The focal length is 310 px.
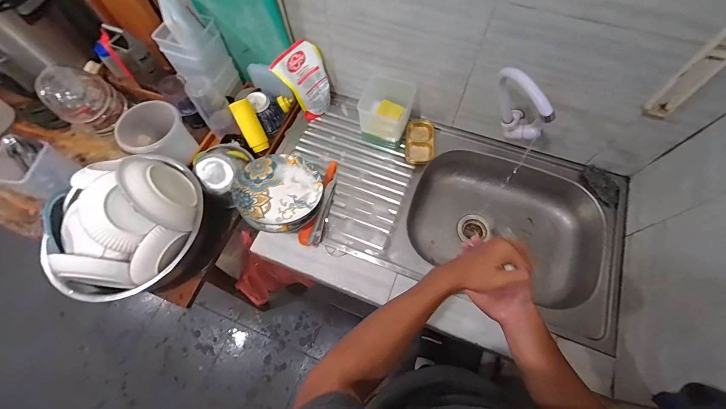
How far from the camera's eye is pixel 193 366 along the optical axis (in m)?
1.433

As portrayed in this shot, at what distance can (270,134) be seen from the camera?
1005mm

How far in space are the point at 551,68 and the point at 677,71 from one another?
21.6cm

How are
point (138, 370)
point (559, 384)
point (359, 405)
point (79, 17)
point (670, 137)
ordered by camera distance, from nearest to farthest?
1. point (359, 405)
2. point (559, 384)
3. point (670, 137)
4. point (79, 17)
5. point (138, 370)

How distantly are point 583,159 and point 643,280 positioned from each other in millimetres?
364

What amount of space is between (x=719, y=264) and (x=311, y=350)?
4.466 ft

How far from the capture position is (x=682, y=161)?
2.304ft

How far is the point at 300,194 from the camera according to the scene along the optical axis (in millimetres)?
833

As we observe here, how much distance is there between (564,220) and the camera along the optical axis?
0.947 metres

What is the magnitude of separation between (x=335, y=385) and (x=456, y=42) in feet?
2.419

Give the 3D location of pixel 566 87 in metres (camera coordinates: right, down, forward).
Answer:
(0.485, -0.279, 0.741)

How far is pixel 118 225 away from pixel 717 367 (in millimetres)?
1146

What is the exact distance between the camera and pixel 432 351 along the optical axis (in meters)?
1.366

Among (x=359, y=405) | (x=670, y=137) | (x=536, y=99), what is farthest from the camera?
(x=670, y=137)

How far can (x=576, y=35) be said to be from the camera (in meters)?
0.643

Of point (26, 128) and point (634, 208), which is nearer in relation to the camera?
point (634, 208)

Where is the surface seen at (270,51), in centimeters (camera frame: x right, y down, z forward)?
(-28.1, -46.6, 94.7)

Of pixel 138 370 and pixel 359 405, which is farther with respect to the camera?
pixel 138 370

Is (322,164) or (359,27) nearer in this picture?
(359,27)

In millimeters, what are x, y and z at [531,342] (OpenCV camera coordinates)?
(268, 219, 495)

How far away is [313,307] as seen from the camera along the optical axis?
1.522 meters

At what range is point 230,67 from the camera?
1046 millimetres

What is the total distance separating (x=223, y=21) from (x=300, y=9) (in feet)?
0.816
